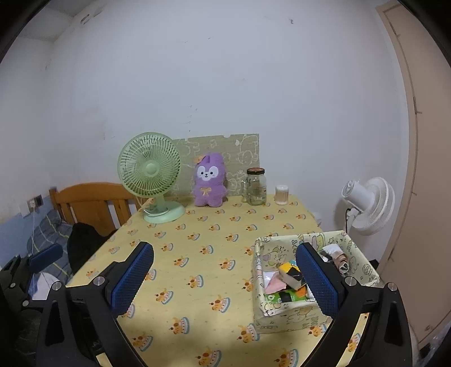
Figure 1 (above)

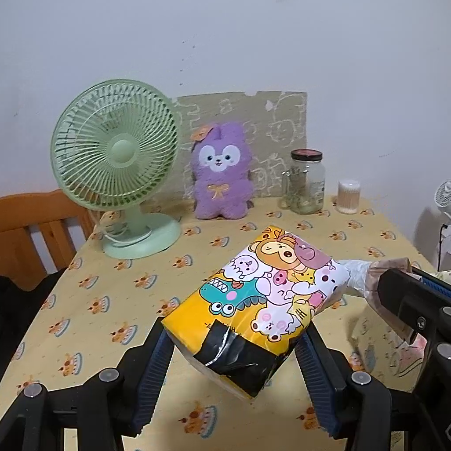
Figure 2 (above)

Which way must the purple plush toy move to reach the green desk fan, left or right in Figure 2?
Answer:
left
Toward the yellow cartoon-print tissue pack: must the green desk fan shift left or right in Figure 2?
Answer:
right
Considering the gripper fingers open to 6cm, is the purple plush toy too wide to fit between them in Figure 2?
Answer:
yep
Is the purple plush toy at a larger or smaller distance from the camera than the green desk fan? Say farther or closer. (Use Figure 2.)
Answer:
farther
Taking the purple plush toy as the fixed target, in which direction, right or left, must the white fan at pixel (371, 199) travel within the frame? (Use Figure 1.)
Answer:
left
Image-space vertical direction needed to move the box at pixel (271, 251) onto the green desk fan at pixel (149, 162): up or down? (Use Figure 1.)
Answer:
up
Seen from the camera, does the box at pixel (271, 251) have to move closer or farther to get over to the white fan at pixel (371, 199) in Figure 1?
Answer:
farther
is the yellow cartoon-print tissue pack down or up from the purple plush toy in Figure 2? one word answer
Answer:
down
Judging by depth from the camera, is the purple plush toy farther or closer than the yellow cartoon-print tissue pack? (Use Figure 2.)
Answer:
farther
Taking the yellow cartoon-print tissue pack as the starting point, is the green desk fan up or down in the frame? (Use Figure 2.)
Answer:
up
